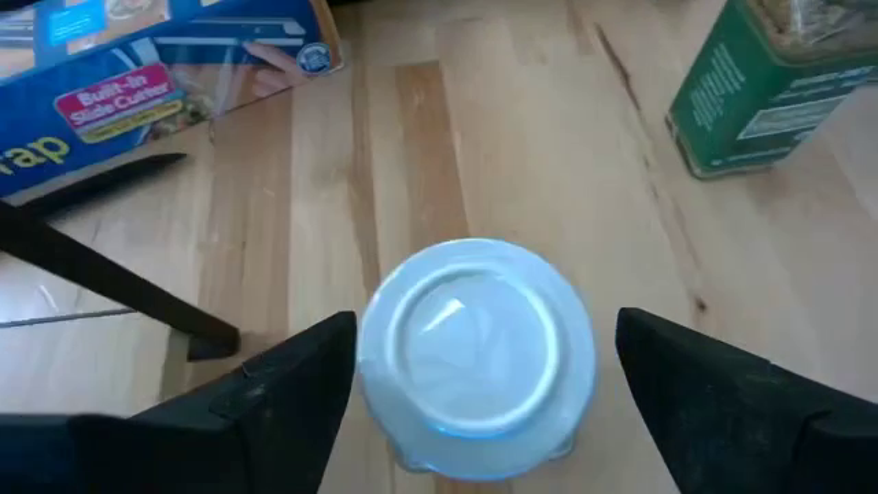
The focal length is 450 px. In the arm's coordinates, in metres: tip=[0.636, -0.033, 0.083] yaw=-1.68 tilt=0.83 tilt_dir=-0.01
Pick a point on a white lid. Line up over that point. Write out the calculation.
White lid: at (478, 349)
Where the gripper would land: (483, 328)
Gap right in the picture ≈ -0.001 m
Gap up in the picture ≈ -0.011 m
Picture right, in the arm's axes = (cos(yaw), sin(yaw)) = (cos(-1.68), sin(-1.68)) = (-0.109, -0.994)
Picture up, in the arm's axes = (-sin(yaw), cos(yaw)) = (0.994, -0.109)
Move = gap right · picture right + gap up · picture up = -0.001 · (-0.109, -0.994) + (-0.011) · (0.994, -0.109) = (-0.011, 0.002) m
Goal = tip + move = (0.636, -0.033) + (-0.011, 0.002) = (0.625, -0.031) m
Distance to move = √((-0.011)² + 0.002²) = 0.011 m
Lined up already (within 0.02 m)? 0.011 < 0.02, so yes
